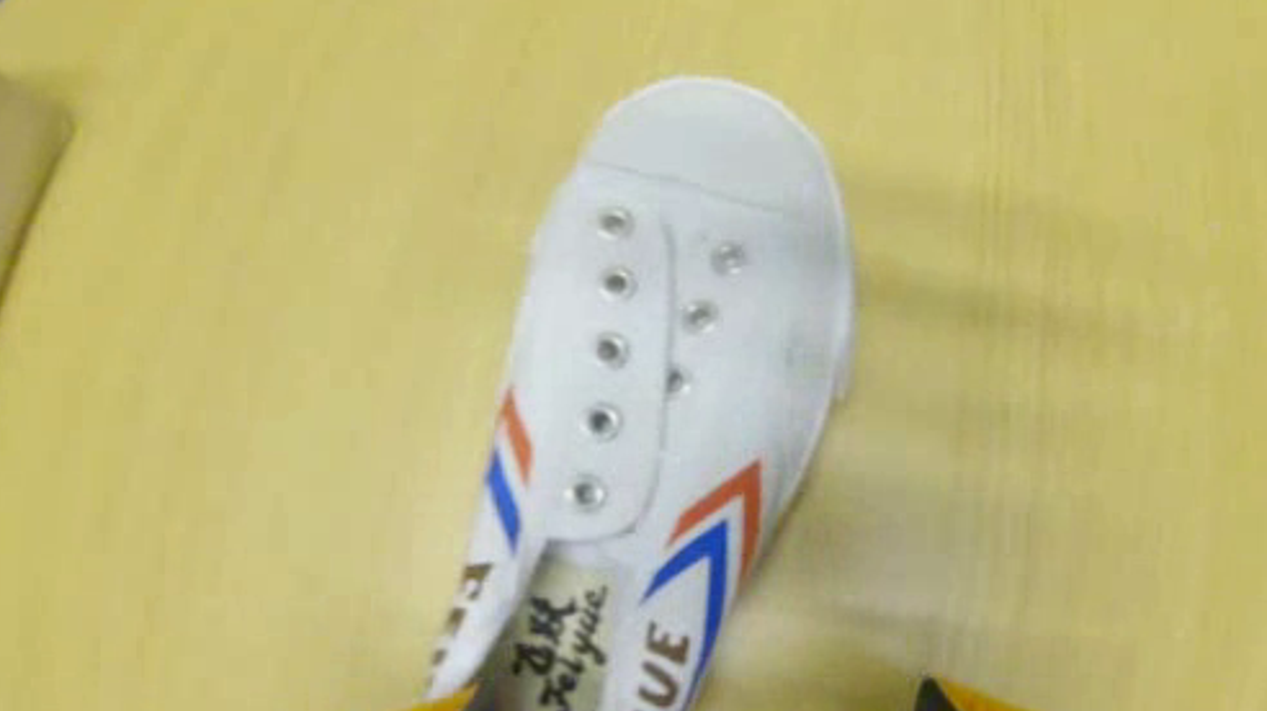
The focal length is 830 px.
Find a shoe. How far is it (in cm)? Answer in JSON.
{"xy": [665, 403], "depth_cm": 17.7}
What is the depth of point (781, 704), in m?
0.190
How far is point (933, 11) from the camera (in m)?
0.272
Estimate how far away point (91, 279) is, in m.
0.239
